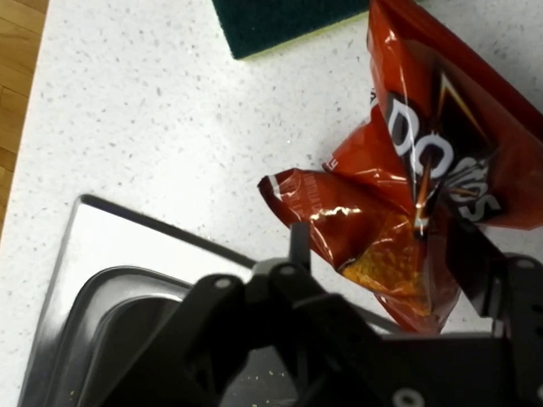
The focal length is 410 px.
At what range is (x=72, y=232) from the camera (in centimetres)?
27.6

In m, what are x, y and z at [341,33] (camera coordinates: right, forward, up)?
(0.036, 0.214, 0.089)

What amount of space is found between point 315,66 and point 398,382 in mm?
182

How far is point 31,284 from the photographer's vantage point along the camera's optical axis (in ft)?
0.967

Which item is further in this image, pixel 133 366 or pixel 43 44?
pixel 43 44

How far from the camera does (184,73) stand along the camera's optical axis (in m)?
0.235

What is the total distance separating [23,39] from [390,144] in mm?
1277

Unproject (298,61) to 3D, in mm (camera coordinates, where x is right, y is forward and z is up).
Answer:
(15, 222, 76)

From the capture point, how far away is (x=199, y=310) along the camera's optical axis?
0.107 metres

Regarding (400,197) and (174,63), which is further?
(174,63)

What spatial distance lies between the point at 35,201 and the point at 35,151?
32 mm

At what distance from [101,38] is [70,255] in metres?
0.138

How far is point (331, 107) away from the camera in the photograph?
0.737ft

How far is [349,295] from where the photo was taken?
254mm

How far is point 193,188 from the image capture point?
253mm

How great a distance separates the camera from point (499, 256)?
128 millimetres

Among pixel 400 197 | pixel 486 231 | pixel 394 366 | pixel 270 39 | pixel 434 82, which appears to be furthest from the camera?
pixel 486 231

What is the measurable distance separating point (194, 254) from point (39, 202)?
104mm

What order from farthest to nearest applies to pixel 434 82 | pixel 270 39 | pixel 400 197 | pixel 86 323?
pixel 86 323 > pixel 270 39 > pixel 400 197 > pixel 434 82

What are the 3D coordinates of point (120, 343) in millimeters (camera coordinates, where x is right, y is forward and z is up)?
(-107, 307, -101)

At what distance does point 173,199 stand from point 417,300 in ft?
0.506

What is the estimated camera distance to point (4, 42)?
1.170 m

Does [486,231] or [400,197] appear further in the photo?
[486,231]
